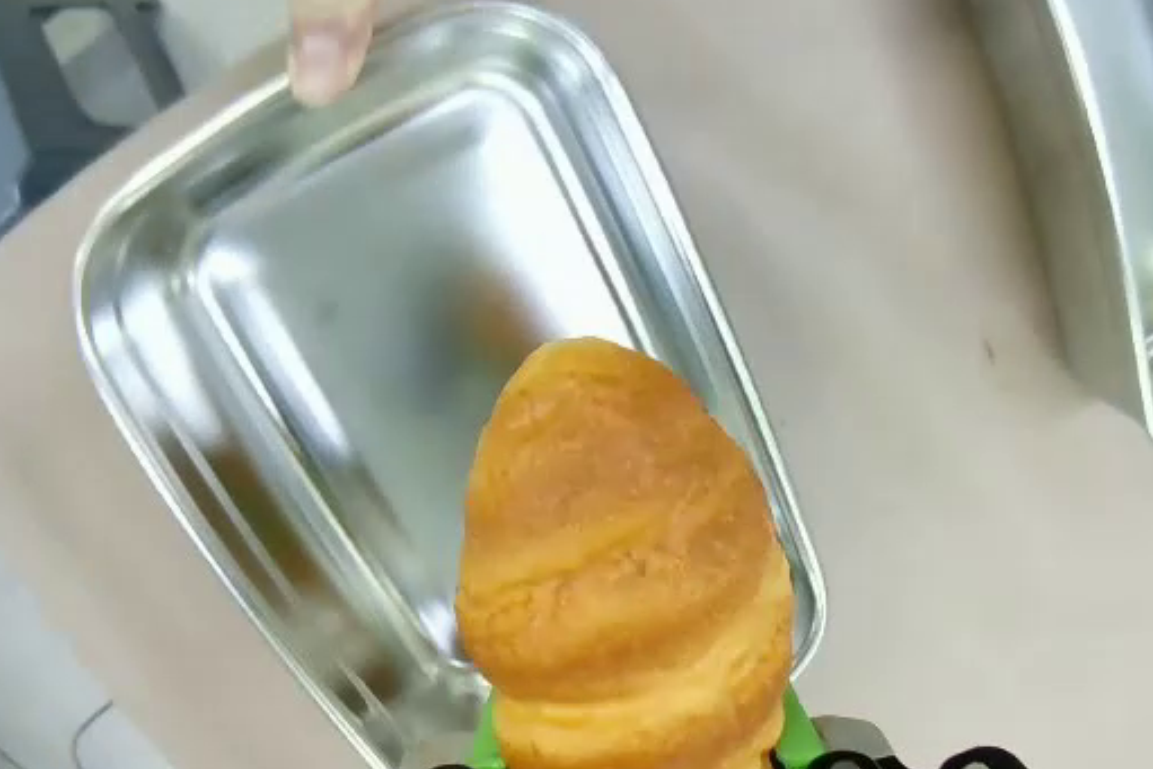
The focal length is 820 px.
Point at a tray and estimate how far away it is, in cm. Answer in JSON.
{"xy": [314, 292], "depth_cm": 20.7}
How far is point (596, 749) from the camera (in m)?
0.102
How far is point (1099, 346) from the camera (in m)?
0.210
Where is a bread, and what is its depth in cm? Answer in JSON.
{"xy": [623, 596], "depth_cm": 9.8}
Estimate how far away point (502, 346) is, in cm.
21.9
